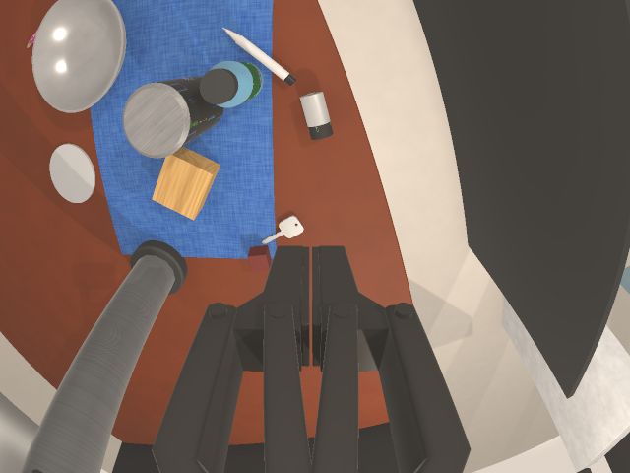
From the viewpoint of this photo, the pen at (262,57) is 30.1 centimetres away.
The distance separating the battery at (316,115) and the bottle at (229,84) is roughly 12.0 centimetres.
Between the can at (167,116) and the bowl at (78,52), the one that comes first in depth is the can.
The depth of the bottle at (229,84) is 22.6 centimetres.
